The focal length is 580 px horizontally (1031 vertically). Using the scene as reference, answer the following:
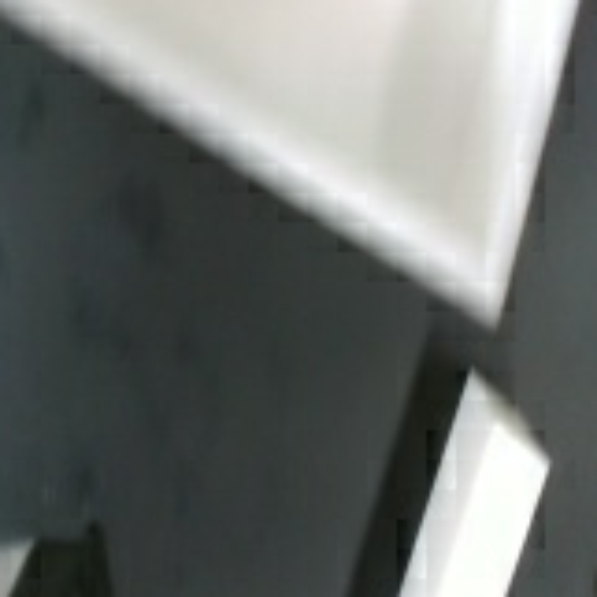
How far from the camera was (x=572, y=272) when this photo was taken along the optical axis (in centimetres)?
21.8

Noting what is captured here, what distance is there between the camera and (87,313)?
21.8 cm

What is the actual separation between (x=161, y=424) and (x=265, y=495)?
42 mm

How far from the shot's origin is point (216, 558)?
231 mm

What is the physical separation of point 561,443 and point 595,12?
0.091 m

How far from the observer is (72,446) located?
0.736ft

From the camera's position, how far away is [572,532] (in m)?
0.231

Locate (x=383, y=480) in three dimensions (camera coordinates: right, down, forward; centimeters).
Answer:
(3.3, 4.0, 22.7)

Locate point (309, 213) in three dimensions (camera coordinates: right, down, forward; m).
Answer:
(0.004, -0.018, 0.214)

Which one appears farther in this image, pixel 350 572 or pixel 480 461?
pixel 350 572

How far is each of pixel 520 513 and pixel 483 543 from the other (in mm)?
13

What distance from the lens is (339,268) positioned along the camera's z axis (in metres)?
0.217

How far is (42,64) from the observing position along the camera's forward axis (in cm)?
20.6

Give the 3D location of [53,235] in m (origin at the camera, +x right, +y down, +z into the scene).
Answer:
(-0.088, -0.013, 0.214)

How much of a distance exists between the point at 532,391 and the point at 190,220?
0.134 metres

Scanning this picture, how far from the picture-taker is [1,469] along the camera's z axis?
225mm

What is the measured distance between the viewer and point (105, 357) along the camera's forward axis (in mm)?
220

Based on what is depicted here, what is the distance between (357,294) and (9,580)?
154 millimetres

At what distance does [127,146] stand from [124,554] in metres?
0.089
